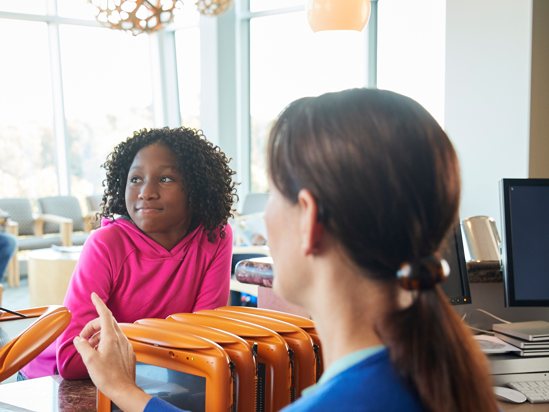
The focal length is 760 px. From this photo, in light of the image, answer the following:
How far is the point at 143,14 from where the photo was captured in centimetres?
417

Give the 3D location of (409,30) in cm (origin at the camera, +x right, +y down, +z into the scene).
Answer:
(136, -180, 827)

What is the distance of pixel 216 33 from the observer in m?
9.18

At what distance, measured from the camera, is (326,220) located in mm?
774

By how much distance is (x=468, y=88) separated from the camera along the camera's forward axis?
20.7 feet

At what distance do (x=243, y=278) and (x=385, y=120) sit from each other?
3.74ft

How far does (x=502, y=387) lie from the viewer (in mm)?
2127

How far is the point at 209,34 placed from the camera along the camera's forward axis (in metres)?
9.22

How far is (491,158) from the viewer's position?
6277mm

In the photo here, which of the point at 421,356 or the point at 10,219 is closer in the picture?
the point at 421,356

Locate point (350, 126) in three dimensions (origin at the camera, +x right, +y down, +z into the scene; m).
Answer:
(0.07, -0.08, 0.75)

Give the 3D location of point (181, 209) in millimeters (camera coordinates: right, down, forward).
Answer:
(-283, 10, 2305)

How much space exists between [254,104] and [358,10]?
5422 millimetres

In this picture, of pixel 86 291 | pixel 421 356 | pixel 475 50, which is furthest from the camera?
pixel 475 50

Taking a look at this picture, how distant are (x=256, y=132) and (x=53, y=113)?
2470mm

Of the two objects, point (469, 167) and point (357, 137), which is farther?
point (469, 167)

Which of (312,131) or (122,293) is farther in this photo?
(122,293)

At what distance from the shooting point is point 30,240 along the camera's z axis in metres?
8.49

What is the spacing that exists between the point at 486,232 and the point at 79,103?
708 centimetres

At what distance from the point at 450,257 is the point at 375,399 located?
5.16 feet

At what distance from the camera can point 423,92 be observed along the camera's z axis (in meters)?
8.23

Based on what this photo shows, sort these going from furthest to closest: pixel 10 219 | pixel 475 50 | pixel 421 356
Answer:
pixel 10 219 > pixel 475 50 > pixel 421 356

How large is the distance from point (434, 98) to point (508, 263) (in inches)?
246
